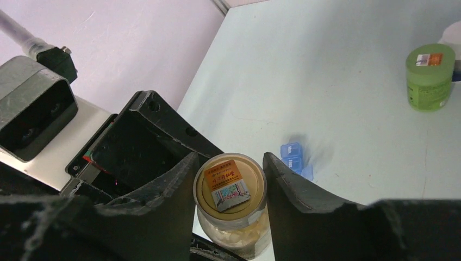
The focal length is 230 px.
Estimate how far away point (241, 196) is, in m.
0.119
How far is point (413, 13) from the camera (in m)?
0.445
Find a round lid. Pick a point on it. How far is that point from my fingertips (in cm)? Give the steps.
Where the fingertips would meet: pixel (231, 158), depth ≈ 14.9 cm
Round lid: pixel (241, 211), depth ≈ 11.4 cm
Forward = object depth - fingertip depth = 11.4 - 14.9 = -3.5 cm
Right of the fingertips ≈ 0.5 cm
Down from the fingertips ≈ 2.2 cm
Total distance = sqrt(forward^2 + right^2 + down^2) = sqrt((-3.5)^2 + 0.5^2 + 2.2^2) = 4.2 cm
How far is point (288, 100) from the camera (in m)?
0.537
